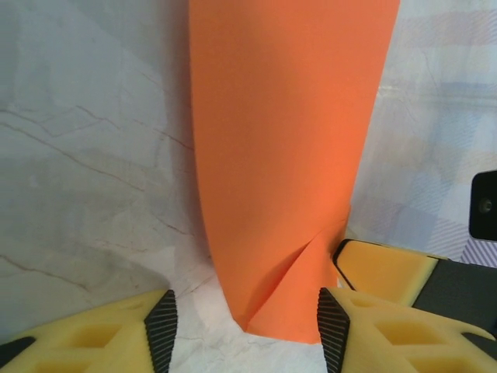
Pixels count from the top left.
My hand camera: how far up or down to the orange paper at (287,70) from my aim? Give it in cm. 6.3 up
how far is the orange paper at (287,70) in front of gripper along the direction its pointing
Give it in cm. 3.6
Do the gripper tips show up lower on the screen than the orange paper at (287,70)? yes
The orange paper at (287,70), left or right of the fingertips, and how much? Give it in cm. 1.3 to the right
